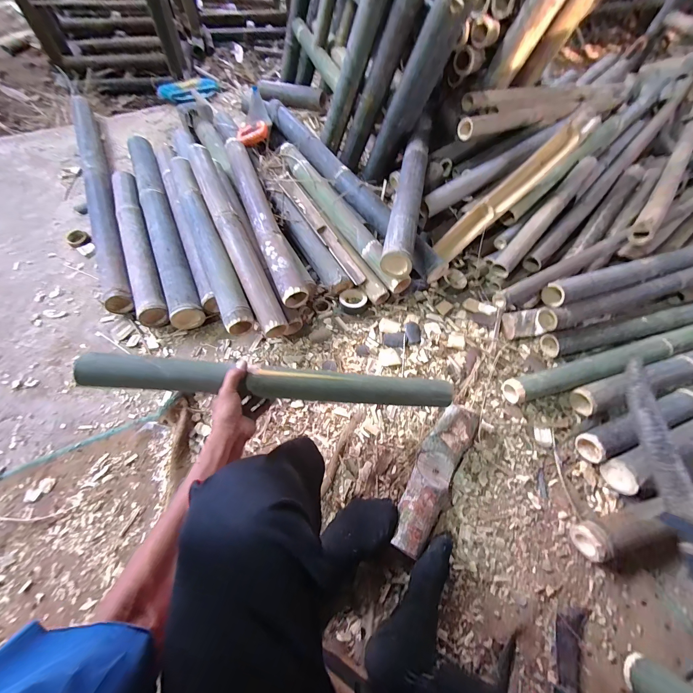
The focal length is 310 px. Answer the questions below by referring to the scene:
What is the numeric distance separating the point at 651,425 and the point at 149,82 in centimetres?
240.9

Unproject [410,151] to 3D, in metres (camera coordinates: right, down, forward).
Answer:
(0.200, -0.609, 0.961)

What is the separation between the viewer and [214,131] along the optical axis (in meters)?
1.125

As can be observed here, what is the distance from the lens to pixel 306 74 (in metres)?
1.343

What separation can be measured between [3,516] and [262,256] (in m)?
0.744

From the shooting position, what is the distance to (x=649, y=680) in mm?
529

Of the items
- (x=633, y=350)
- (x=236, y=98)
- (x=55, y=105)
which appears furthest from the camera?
(x=55, y=105)

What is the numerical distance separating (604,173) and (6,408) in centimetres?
183.0

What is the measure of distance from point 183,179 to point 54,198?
0.531 meters

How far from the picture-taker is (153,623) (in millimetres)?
319

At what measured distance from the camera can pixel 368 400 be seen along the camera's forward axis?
2.038 feet

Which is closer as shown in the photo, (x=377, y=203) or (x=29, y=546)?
(x=29, y=546)

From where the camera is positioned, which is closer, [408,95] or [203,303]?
[203,303]

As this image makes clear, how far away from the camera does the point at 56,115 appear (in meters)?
1.531

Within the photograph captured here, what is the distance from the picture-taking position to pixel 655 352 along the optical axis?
2.586 feet

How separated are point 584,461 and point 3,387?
1344mm

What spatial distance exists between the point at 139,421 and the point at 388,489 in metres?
0.575

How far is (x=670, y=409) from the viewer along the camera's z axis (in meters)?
0.697

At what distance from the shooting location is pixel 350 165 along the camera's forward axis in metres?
1.125

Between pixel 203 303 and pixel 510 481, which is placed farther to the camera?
pixel 203 303

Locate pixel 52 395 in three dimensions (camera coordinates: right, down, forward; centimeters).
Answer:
(-66.9, 11.3, 70.1)

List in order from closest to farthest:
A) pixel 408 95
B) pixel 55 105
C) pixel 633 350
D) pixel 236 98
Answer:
pixel 633 350 < pixel 408 95 < pixel 236 98 < pixel 55 105

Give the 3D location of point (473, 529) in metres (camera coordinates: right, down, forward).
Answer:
(0.261, 0.378, 0.635)
